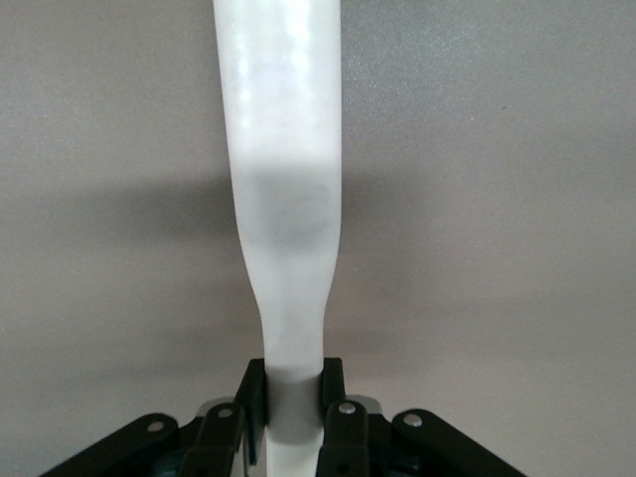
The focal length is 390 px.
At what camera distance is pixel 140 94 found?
0.555 feet

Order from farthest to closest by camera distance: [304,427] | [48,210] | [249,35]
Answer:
[48,210] > [304,427] > [249,35]

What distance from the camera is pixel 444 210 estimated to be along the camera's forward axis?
0.181 m

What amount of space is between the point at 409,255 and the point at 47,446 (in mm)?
237

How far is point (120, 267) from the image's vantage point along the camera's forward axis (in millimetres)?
192

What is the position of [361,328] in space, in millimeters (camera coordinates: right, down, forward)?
(21, 46, 199)

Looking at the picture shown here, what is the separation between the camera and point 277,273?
14.5cm

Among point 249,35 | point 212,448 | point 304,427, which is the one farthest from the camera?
point 304,427

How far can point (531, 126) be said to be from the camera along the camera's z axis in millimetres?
170

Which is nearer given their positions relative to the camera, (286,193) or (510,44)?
(286,193)

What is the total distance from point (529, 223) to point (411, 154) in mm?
66

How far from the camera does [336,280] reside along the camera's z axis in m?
0.191

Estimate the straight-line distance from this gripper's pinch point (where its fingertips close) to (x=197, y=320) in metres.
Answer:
0.066

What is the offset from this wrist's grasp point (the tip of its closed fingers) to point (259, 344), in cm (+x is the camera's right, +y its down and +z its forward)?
(-2.1, -0.5, 3.9)

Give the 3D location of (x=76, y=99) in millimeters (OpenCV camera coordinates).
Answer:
(-109, -63, 170)

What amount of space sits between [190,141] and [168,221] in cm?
4.0

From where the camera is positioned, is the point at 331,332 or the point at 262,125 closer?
the point at 262,125

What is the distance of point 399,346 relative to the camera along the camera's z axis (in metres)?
0.201

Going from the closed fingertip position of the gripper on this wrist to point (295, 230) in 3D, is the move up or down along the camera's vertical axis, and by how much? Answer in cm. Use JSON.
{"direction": "up", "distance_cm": 6.3}

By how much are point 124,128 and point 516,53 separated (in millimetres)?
175

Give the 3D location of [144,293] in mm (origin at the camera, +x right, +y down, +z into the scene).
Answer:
(-90, 27, 196)

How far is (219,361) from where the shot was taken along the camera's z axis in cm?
20.6

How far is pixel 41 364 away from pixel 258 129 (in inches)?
7.33

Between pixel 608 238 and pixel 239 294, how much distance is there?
182 mm

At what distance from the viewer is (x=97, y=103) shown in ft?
0.559

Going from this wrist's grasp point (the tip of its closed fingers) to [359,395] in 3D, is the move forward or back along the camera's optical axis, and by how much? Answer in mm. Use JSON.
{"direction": "forward", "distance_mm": 46}

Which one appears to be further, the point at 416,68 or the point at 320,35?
the point at 416,68
